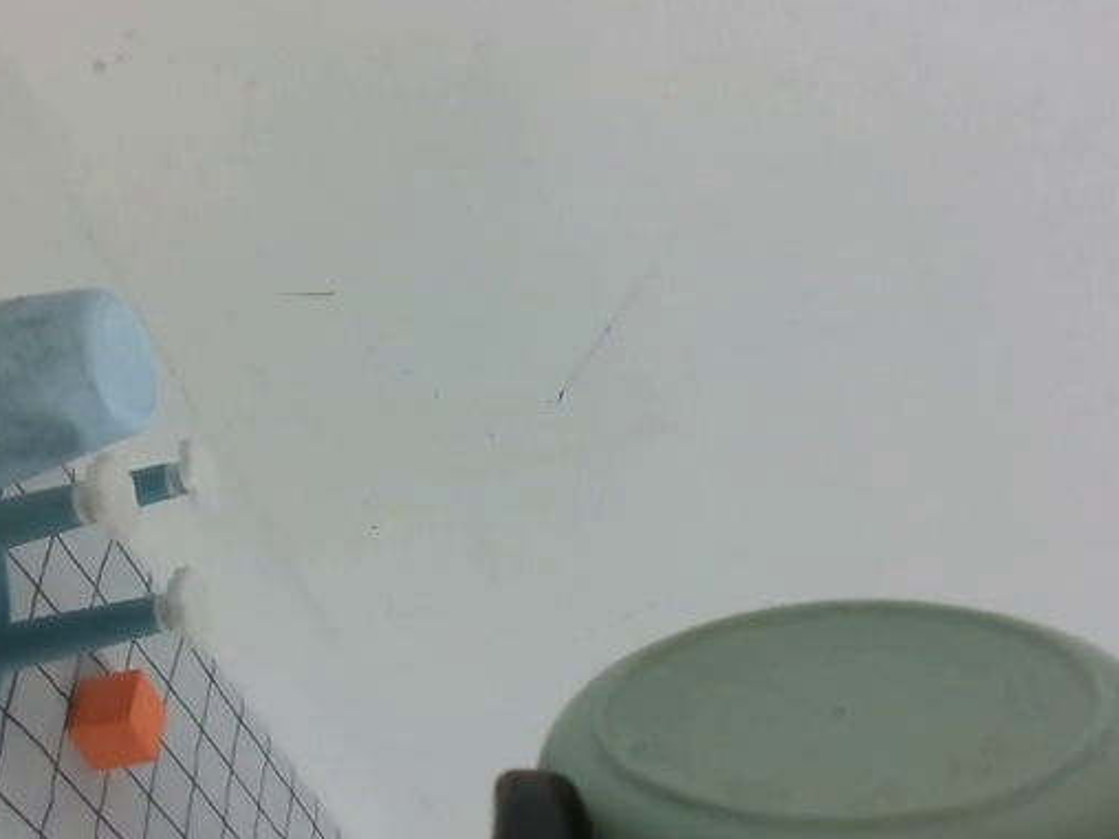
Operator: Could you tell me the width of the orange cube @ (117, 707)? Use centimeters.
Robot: 5.4cm
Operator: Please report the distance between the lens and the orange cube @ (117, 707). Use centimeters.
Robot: 70.9cm
